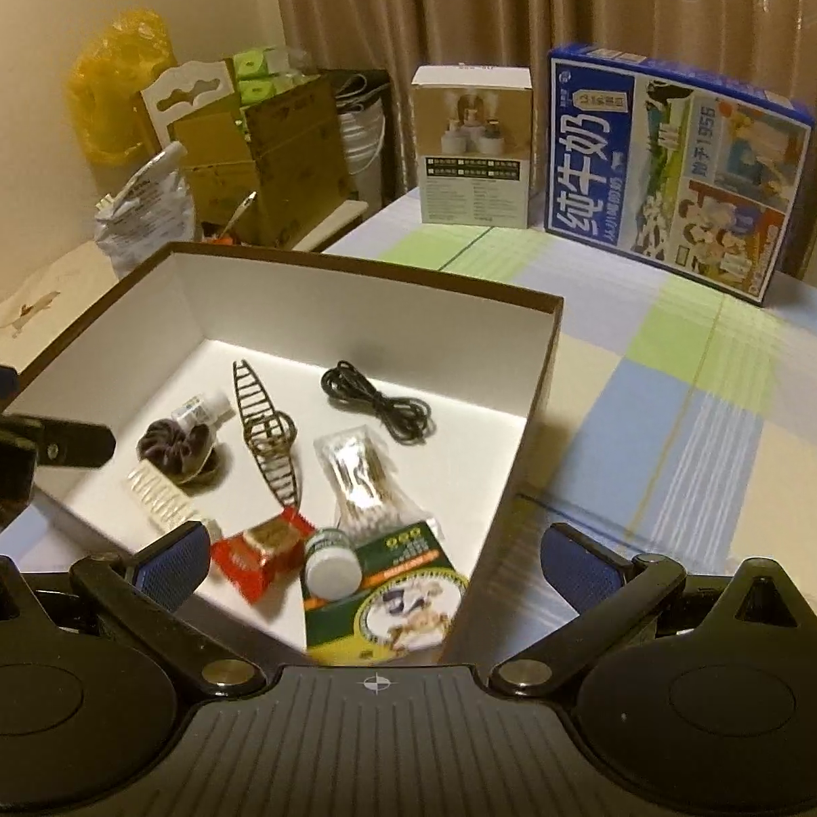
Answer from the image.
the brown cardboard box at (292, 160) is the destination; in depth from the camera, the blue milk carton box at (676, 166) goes farther
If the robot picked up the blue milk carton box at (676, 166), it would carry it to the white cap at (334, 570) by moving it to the left in the frame.
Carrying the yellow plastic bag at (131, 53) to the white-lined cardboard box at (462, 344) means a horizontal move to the right in the frame.
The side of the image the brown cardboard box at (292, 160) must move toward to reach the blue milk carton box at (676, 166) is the right.
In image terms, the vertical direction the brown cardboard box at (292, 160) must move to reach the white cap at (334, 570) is down.
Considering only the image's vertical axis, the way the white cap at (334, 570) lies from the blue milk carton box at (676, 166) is down.
